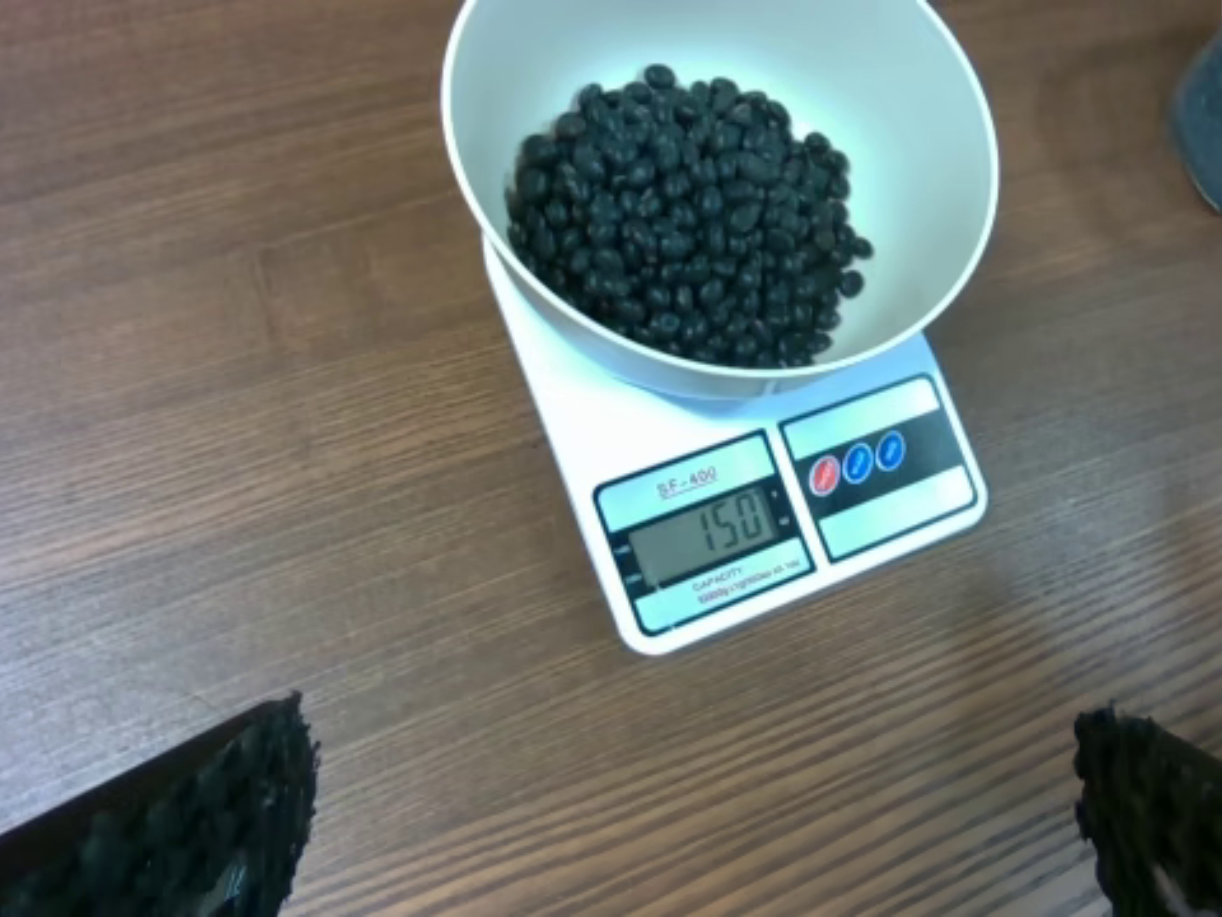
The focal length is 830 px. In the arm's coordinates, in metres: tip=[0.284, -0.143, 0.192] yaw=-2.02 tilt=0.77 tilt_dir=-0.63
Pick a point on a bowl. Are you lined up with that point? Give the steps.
Bowl: at (861, 64)
Going straight down, the gripper lands at: (611, 727)
Error right in the picture: about 0.076 m
Error up in the picture: about 0.227 m
Picture right, in the arm's axes = (cos(yaw), sin(yaw)) = (cos(-2.02), sin(-2.02)) = (-0.434, -0.901)
Picture up, in the arm's axes = (-sin(yaw), cos(yaw)) = (0.901, -0.434)
Move = error right * picture right + error up * picture up = 0.076 * (-0.434, -0.901) + 0.227 * (0.901, -0.434) = (0.172, -0.167) m
New position = tip + move = (0.284, -0.143) + (0.172, -0.167) = (0.456, -0.310) m
Distance to move = sqrt(0.172^2 + (-0.167)^2) = 0.240 m
Lined up (within 0.02 m)? 0.240 >= 0.02, so no
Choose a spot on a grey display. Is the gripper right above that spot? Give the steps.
Grey display: at (726, 526)
Going straight down, the gripper lands at: (611, 727)
Error right in the picture: about 0.037 m
Error up in the picture: about 0.069 m
Picture right, in the arm's axes = (cos(yaw), sin(yaw)) = (cos(-2.02), sin(-2.02)) = (-0.434, -0.901)
Picture up, in the arm's axes = (-sin(yaw), cos(yaw)) = (0.901, -0.434)
Move = error right * picture right + error up * picture up = 0.037 * (-0.434, -0.901) + 0.069 * (0.901, -0.434) = (0.046, -0.063) m
New position = tip + move = (0.284, -0.143) + (0.046, -0.063) = (0.330, -0.206) m
Distance to move = sqrt(0.046^2 + (-0.063)^2) = 0.078 m
Lined up (within 0.02 m)? 0.078 >= 0.02, so no
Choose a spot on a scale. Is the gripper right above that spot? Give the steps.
Scale: at (767, 495)
Going straight down, the gripper lands at: (611, 727)
Error right in the picture: about 0.051 m
Error up in the picture: about 0.080 m
Picture right, in the arm's axes = (cos(yaw), sin(yaw)) = (cos(-2.02), sin(-2.02)) = (-0.434, -0.901)
Picture up, in the arm's axes = (-sin(yaw), cos(yaw)) = (0.901, -0.434)
Move = error right * picture right + error up * picture up = 0.051 * (-0.434, -0.901) + 0.080 * (0.901, -0.434) = (0.050, -0.081) m
New position = tip + move = (0.284, -0.143) + (0.050, -0.081) = (0.334, -0.224) m
Distance to move = sqrt(0.050^2 + (-0.081)^2) = 0.095 m
Lined up (within 0.02 m)? 0.095 >= 0.02, so no
